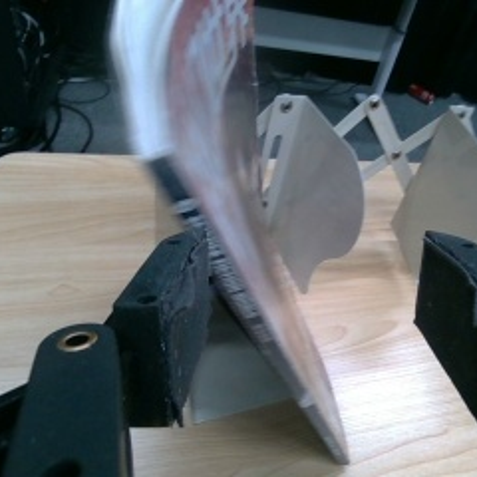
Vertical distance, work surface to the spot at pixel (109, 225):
0.0 cm
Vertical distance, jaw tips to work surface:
20.7 cm
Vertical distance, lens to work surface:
28.9 cm
